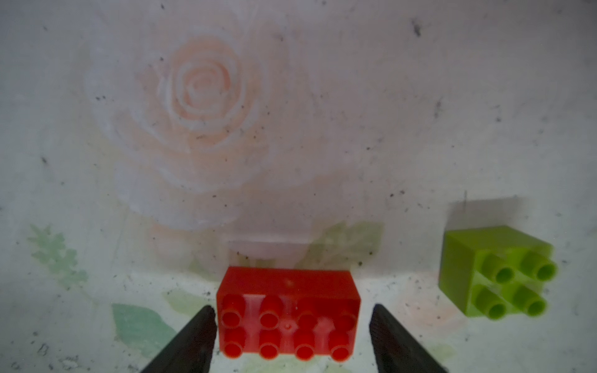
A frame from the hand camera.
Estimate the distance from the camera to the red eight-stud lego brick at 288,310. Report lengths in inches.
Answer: About 3.6 in
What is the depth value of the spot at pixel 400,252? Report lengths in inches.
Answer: About 4.3 in
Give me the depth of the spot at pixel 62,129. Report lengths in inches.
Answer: About 3.6 in
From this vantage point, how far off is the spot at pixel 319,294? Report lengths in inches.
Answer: About 3.6 in
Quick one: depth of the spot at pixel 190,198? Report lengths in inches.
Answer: About 4.0 in
